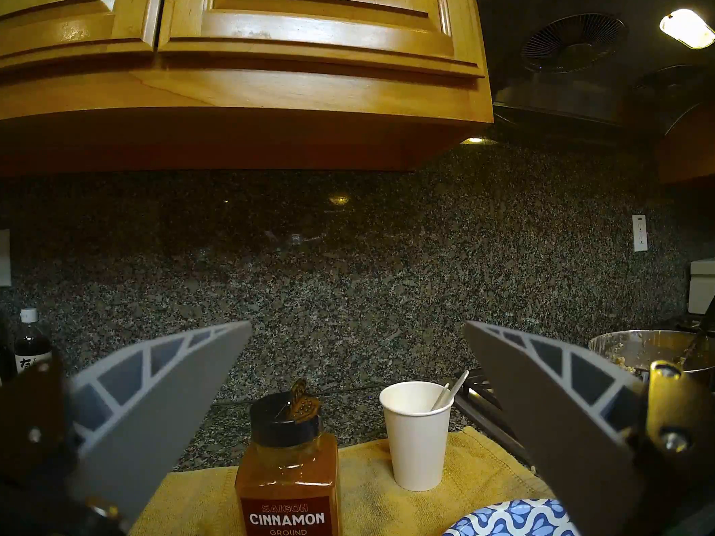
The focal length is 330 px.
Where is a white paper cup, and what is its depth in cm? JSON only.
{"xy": [415, 428], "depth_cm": 34.2}
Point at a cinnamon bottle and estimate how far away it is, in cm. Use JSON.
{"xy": [288, 468], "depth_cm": 22.4}
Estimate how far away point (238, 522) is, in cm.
30.0
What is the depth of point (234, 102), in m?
0.37
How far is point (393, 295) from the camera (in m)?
0.69
